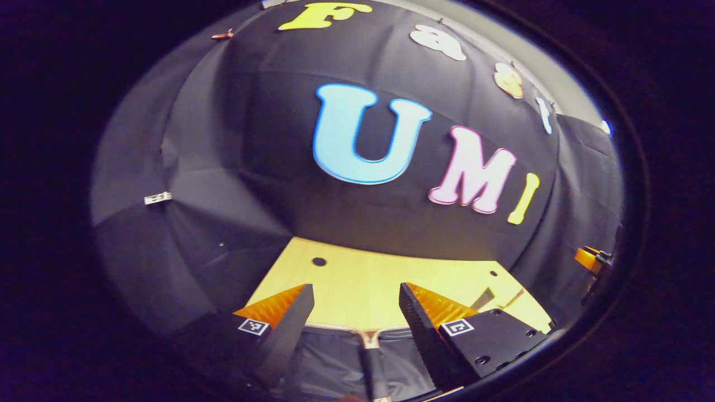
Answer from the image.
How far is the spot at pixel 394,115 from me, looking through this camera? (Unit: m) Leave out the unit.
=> 0.410
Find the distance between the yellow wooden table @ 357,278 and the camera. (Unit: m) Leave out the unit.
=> 0.548
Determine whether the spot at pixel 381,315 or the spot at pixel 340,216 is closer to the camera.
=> spot at pixel 381,315
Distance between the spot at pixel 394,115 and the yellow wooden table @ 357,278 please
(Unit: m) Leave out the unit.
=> 0.573
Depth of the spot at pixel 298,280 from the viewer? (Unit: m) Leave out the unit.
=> 0.487
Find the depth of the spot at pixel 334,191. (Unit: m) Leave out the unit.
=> 0.541
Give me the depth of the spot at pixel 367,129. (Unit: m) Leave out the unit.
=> 0.431
